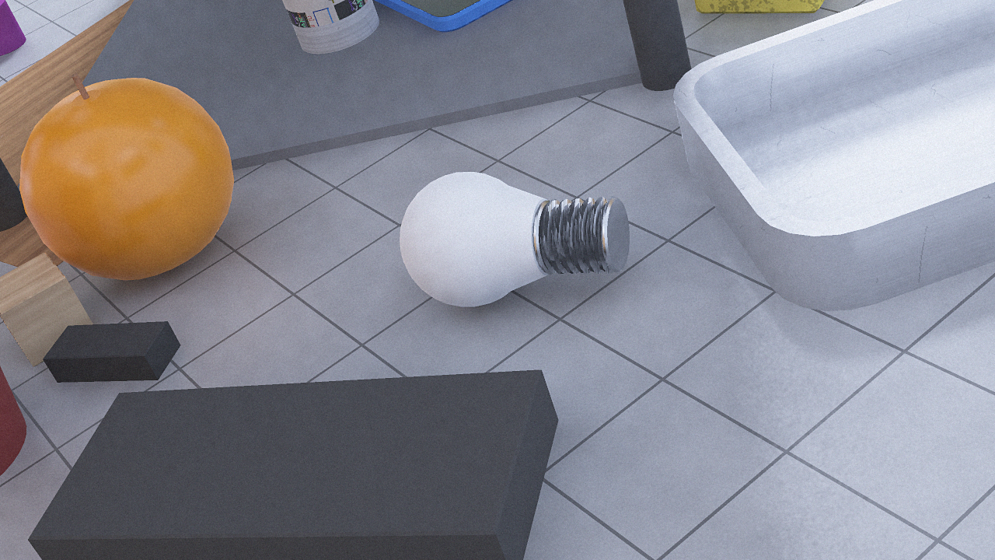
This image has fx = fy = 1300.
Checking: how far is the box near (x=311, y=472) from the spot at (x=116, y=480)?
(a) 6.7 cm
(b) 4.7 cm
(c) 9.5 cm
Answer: (a)
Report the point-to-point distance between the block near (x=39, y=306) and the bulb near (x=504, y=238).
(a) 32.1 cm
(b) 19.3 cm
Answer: (b)
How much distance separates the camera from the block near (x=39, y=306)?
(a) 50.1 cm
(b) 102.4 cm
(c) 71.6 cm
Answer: (a)
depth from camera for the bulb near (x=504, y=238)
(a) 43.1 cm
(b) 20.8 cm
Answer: (a)
